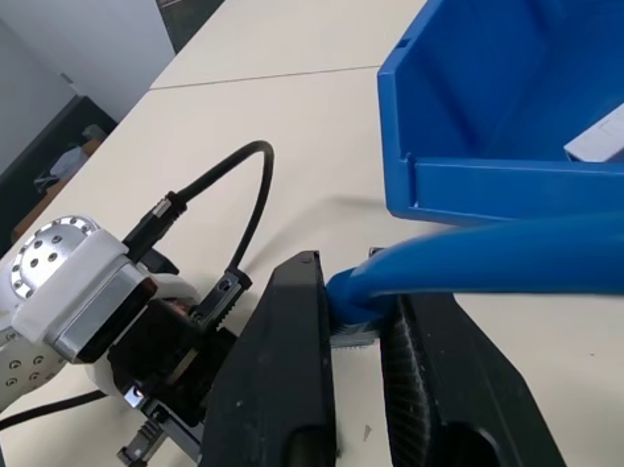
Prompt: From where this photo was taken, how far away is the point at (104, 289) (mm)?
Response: Its depth is about 201 millimeters.

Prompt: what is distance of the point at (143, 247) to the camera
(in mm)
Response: The point at (143, 247) sits about 218 millimeters away.

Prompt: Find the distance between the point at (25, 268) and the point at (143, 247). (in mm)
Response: Around 92 millimeters, point to point.

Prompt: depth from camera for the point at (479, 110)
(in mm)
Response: Approximately 259 millimeters.

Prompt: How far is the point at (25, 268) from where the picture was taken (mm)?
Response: The camera is 265 millimeters from the point at (25, 268).

